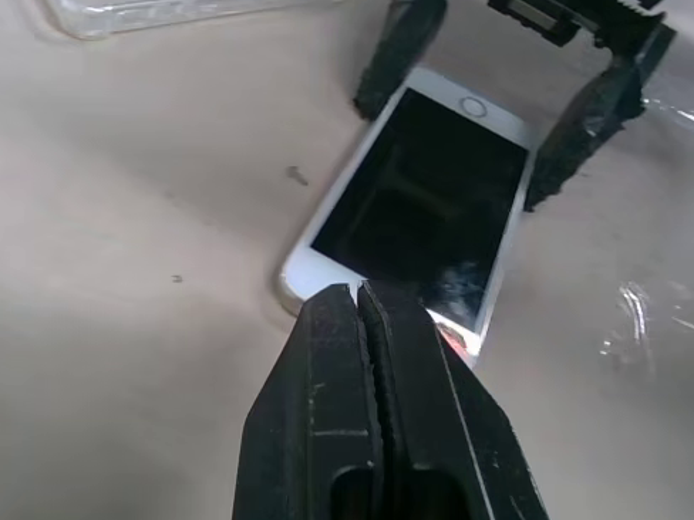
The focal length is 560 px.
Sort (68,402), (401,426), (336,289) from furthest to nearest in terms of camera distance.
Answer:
(68,402) → (336,289) → (401,426)

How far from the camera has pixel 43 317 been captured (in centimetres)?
12.1

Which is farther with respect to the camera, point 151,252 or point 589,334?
point 589,334

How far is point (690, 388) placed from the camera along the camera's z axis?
173 mm

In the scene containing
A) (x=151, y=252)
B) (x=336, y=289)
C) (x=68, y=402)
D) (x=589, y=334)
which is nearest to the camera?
(x=336, y=289)

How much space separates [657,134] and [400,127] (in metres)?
0.126

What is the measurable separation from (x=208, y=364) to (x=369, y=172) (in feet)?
0.266

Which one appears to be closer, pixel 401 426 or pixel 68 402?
pixel 401 426

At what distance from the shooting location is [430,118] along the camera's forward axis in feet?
0.656

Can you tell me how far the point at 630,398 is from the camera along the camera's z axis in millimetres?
163

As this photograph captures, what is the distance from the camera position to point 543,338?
166 mm

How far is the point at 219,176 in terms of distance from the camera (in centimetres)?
15.9

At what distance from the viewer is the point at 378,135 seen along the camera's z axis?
0.187 metres

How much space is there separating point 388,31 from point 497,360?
112 millimetres

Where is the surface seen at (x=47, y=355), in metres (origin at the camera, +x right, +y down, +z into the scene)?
(-0.065, 0.021, 0.117)

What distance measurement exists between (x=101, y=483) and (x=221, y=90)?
4.80 inches

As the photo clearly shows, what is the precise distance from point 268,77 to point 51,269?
0.316ft

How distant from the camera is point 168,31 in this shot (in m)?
0.184

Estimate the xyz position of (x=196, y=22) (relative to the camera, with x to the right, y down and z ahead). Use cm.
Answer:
(-5.1, -8.1, 19.1)

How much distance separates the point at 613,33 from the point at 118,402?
196 mm

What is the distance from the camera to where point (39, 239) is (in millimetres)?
131

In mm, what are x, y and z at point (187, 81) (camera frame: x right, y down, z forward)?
(-50, -56, 175)

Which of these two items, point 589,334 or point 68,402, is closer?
point 68,402
